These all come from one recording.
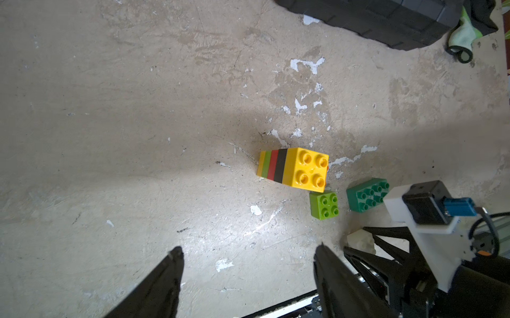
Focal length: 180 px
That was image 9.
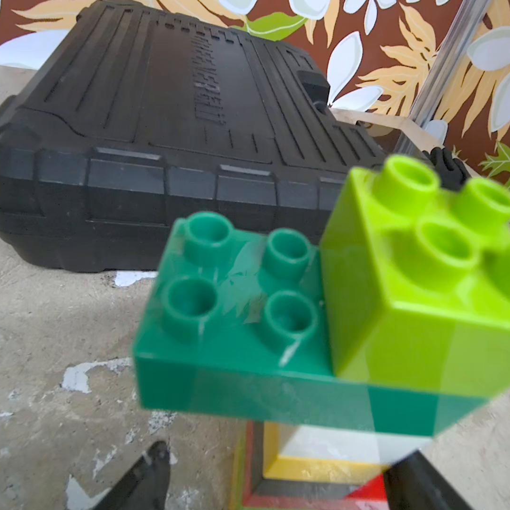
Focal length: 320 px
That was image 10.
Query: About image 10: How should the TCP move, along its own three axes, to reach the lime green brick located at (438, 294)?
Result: 2.0 centimetres to the right, 6.7 centimetres up and 2.5 centimetres back.
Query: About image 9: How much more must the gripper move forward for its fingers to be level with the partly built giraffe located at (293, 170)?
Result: 6.6 centimetres.
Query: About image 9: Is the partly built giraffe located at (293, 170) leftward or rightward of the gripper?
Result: Right.
